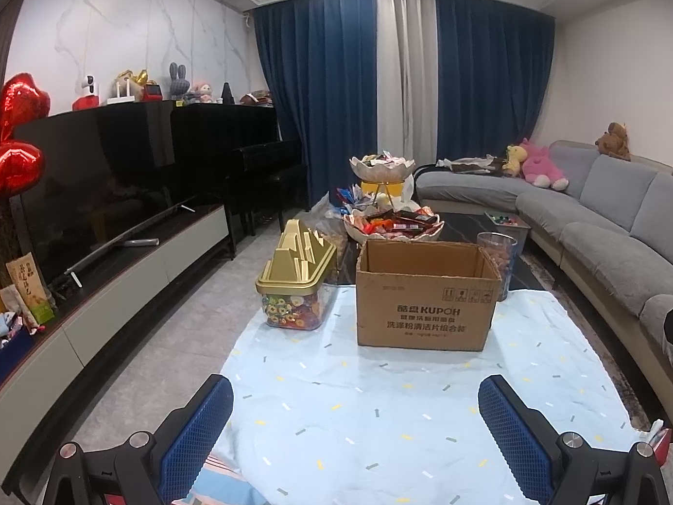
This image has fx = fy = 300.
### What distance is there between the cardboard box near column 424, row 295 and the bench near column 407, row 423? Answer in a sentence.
From the cardboard box near column 424, row 295 to the bench near column 407, row 423 it is 0.196 meters.

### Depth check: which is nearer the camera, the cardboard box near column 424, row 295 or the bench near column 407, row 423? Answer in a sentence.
Looking at the cardboard box near column 424, row 295 and the bench near column 407, row 423, what sits nearer the lens is the bench.

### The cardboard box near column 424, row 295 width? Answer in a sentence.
From the image, the width of the cardboard box near column 424, row 295 is estimated at 0.235 meters.

